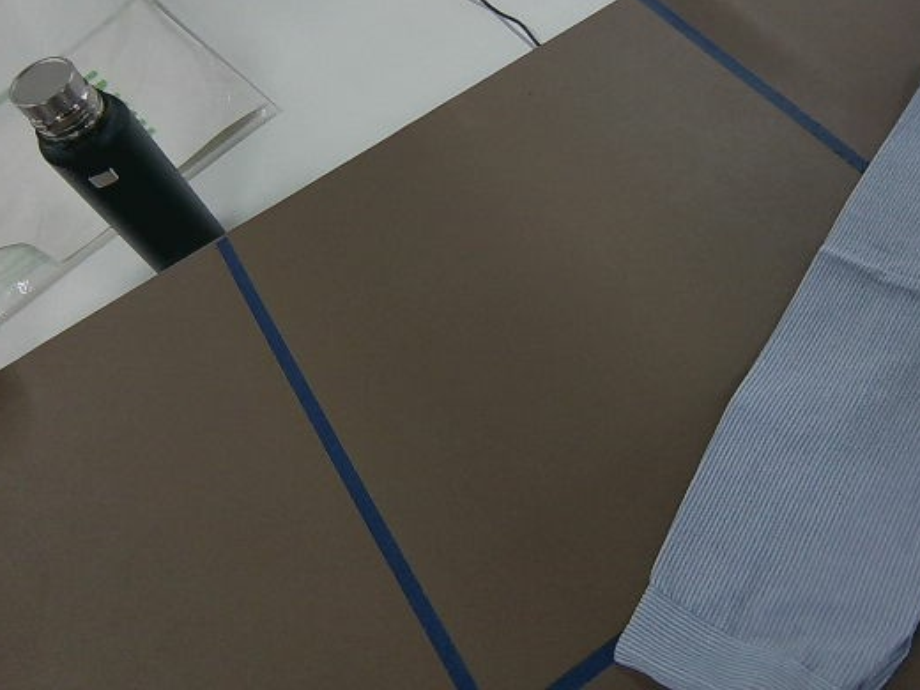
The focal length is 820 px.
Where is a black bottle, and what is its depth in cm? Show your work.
Location: (92, 140)
Edge pixels: (80, 192), (144, 131)
Apparent size = sqrt((144 - 80)**2 + (192 - 131)**2) = 88 px
Real size ~ 6.5 cm
Distance = focal length * real size / apparent size = 820 * 6.5 / 88 = 60.6 cm
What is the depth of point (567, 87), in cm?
65.4
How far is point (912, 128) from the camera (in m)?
0.575
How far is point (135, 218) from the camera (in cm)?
65.4
